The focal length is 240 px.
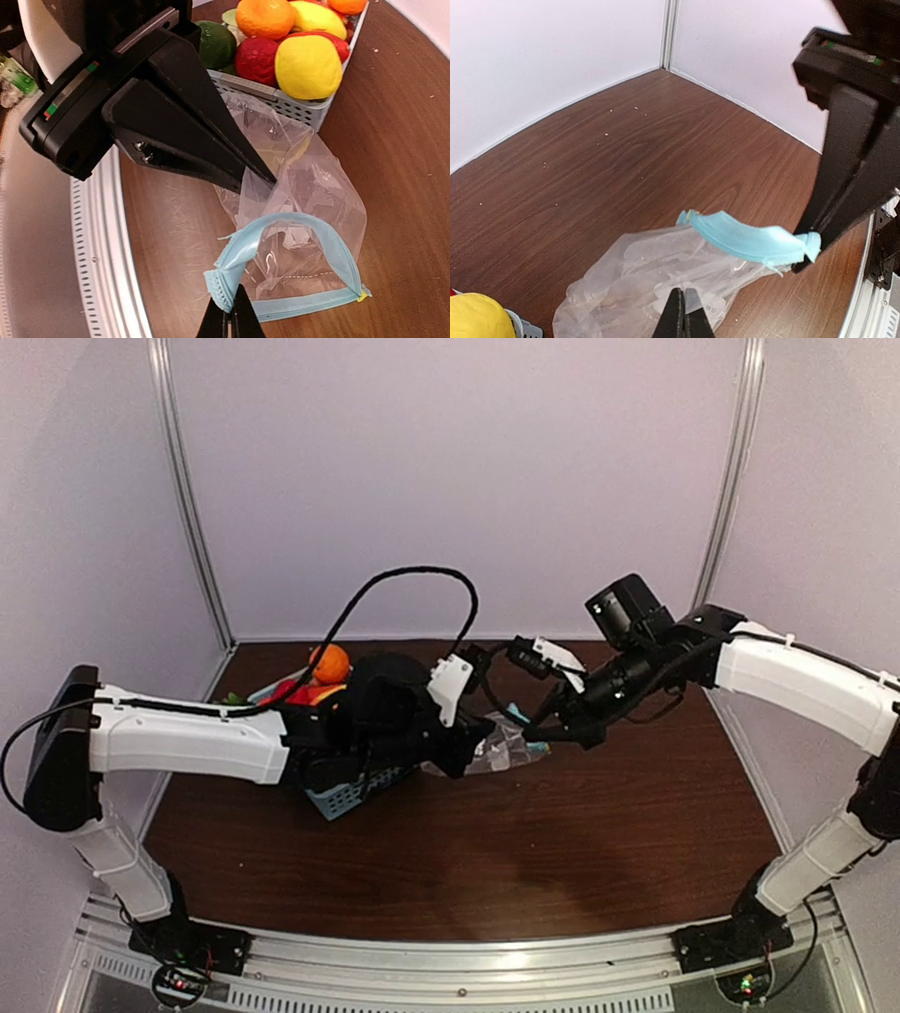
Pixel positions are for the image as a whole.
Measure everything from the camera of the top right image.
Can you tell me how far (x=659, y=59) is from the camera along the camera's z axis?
70.7 cm

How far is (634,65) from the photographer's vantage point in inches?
25.29

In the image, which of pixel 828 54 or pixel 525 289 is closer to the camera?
pixel 828 54

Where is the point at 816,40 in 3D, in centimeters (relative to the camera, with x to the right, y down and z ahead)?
(6.8, -6.8, 9.2)

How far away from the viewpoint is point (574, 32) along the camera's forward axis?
1.434ft

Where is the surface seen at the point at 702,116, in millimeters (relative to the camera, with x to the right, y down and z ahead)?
(48, -136, 535)

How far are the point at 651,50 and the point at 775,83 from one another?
384 millimetres

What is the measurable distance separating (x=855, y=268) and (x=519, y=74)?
2.466 feet

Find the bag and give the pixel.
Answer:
[640,282]

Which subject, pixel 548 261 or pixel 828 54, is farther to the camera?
pixel 548 261

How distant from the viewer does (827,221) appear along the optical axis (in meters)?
0.084

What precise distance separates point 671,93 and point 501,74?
0.417m

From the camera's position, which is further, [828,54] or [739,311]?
[739,311]

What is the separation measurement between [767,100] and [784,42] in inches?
6.49

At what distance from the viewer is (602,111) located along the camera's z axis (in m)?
0.510

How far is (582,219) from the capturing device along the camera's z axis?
0.327 meters

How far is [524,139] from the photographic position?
42.4 cm

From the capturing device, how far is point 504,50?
1.097 ft
